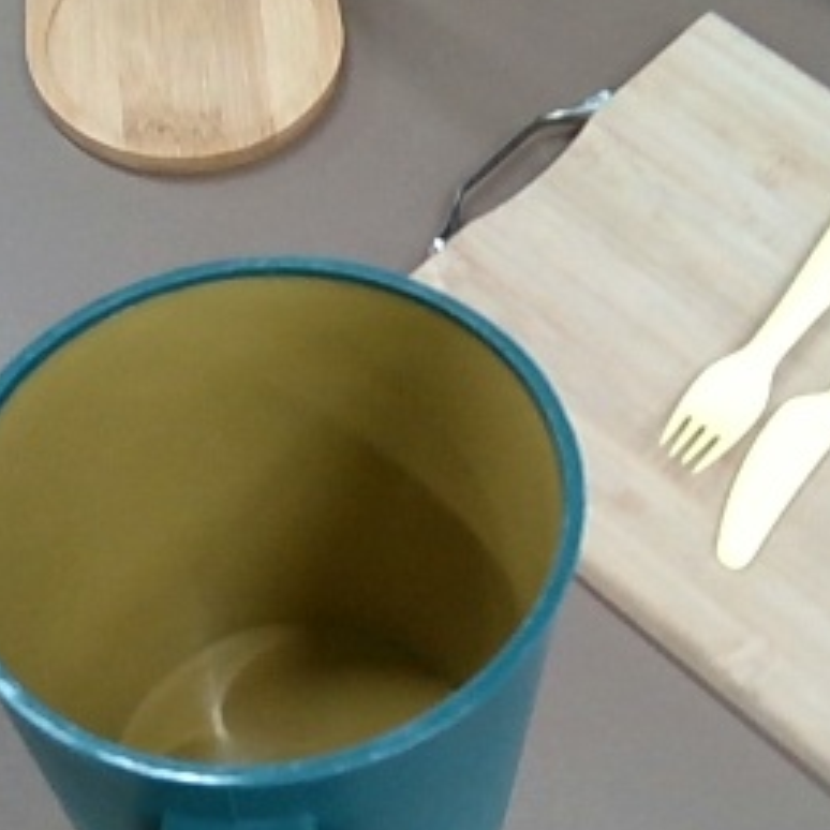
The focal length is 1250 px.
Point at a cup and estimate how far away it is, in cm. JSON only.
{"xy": [258, 522], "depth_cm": 21.6}
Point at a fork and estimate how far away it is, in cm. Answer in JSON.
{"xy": [725, 400], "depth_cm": 45.5}
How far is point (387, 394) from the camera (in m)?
0.188
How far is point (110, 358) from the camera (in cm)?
18.1
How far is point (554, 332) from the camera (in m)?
0.472
